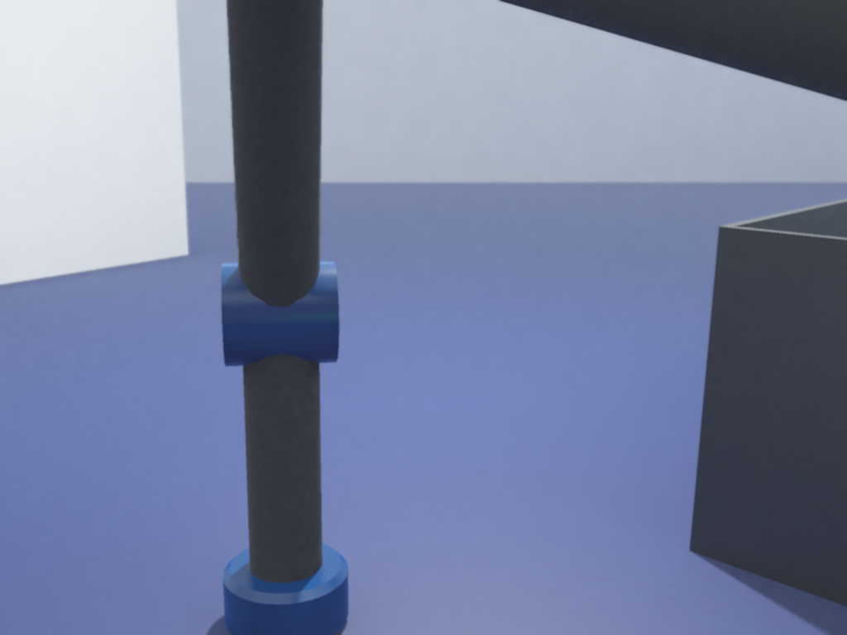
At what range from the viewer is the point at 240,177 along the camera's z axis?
0.42 meters

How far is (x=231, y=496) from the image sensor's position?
679 millimetres

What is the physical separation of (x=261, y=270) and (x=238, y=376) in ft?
1.81

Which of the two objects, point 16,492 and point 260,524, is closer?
point 260,524

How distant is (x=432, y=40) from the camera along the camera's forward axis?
322.4 cm

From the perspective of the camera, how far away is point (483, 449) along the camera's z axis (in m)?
0.78

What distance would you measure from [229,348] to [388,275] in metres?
1.10

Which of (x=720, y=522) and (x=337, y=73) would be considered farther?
(x=337, y=73)

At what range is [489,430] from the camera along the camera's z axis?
2.703 ft

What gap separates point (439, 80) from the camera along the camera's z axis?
326.2 centimetres

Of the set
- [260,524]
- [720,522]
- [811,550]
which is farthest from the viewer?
[720,522]

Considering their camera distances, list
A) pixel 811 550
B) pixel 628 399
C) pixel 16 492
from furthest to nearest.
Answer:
pixel 628 399
pixel 16 492
pixel 811 550

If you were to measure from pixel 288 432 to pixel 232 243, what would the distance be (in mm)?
1446

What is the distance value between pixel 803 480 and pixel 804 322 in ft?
0.32

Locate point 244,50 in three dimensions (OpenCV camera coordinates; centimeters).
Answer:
(-7.6, -11.4, 38.4)

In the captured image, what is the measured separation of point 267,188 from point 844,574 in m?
0.41

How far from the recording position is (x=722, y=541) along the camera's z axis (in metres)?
0.59

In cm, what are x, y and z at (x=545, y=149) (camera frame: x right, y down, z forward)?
(45.9, -63.3, 338.2)

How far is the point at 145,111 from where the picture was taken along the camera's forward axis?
1584 millimetres

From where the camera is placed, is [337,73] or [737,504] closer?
[737,504]

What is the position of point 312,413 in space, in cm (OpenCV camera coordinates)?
(-5.9, 5.1, 48.0)

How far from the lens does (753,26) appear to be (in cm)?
20.6

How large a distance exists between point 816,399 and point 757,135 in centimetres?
324.2
